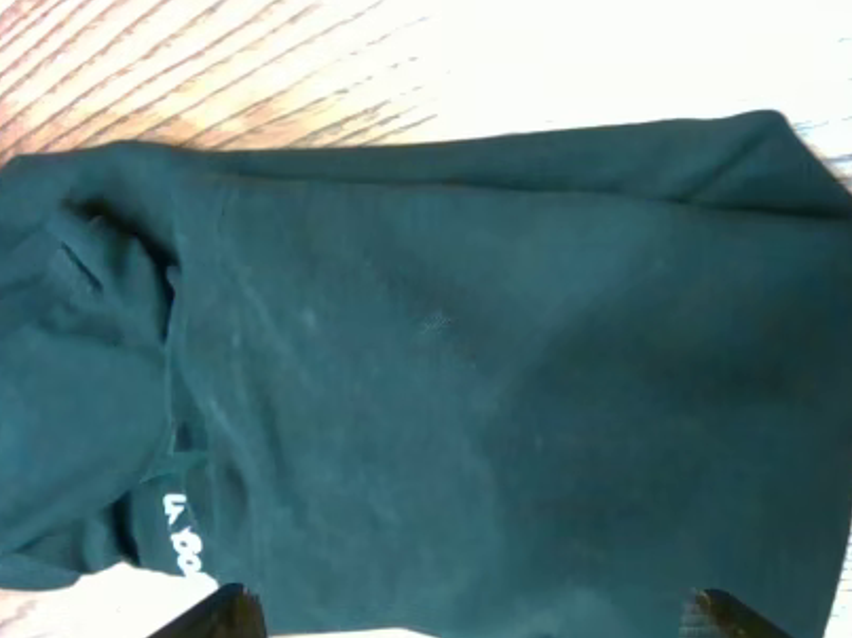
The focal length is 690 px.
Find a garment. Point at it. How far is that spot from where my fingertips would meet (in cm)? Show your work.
Where the fingertips would meet: at (467, 624), depth ~ 9.5 cm
Garment: at (436, 385), depth ~ 20.2 cm
Forward = object depth - fingertip depth = 20.2 - 9.5 = 10.7 cm
Right of the fingertips ~ -0.9 cm
Down from the fingertips ~ -3.1 cm
Distance = sqrt(forward**2 + right**2 + down**2) = sqrt(10.7**2 + (-0.9)**2 + (-3.1)**2) = 11.2 cm
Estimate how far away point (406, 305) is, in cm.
19.9
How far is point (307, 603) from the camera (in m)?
0.239
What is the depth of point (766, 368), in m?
0.177
